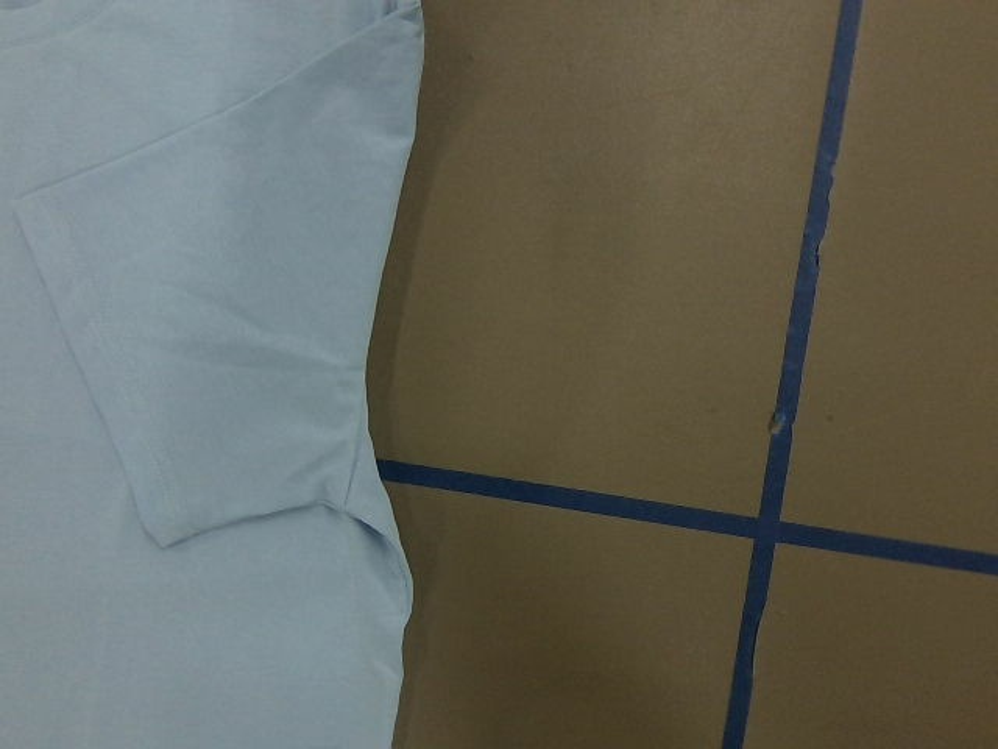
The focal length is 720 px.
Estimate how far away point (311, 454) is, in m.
0.34
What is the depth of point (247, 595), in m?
0.34
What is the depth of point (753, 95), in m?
0.34
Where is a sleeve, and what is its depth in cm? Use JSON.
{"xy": [209, 261], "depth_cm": 34.4}
